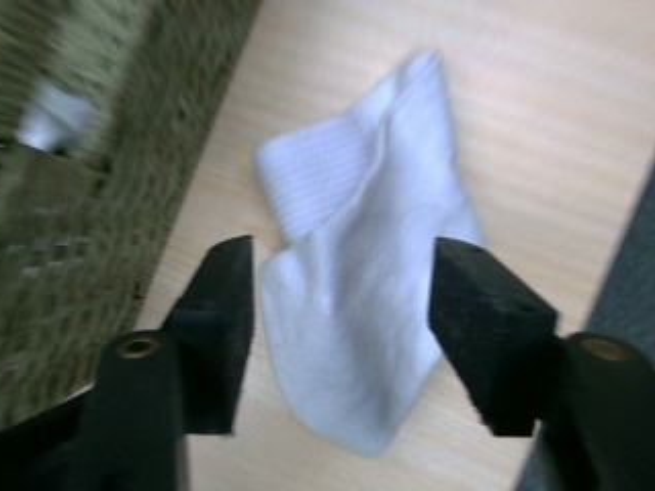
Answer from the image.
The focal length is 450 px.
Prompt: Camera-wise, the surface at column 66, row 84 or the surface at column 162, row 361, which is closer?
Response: Depth-wise, of the surface at column 66, row 84 and the surface at column 162, row 361, the nearer is the surface at column 162, row 361.

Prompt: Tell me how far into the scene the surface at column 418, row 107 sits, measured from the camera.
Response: The range from the camera to the surface at column 418, row 107 is 0.169 m.

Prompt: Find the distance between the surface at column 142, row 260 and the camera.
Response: Measured from the camera, the surface at column 142, row 260 is 0.176 m away.

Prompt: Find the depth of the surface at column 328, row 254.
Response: Seen from the camera, the surface at column 328, row 254 lies at a depth of 0.162 m.

